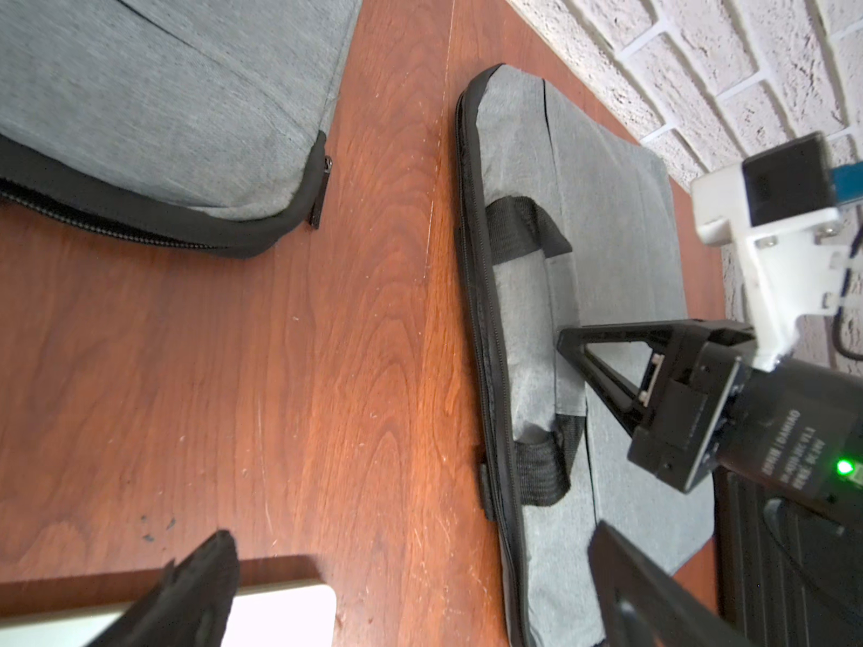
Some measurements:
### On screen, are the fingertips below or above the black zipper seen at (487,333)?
In the image, the fingertips are below the black zipper seen at (487,333).

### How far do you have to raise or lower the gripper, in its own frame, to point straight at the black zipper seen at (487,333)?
Move 0.9 in down.

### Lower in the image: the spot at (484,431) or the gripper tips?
The gripper tips are lower in the image.

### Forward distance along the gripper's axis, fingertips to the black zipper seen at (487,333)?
About 5.9 in.

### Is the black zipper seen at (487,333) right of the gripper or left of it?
Right, as far as I can tell.

